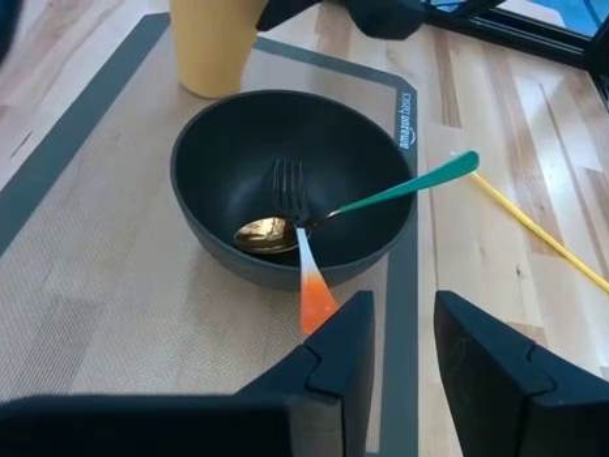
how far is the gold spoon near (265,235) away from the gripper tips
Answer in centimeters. Approx. 20.2 centimeters.
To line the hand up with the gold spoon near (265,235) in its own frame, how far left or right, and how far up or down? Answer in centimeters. 8.2 centimeters to the left; 4.2 centimeters down.
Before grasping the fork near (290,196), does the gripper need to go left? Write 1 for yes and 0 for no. 1
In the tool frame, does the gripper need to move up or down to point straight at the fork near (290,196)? Down.
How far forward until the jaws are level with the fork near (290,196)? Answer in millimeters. Approx. 211 millimeters.
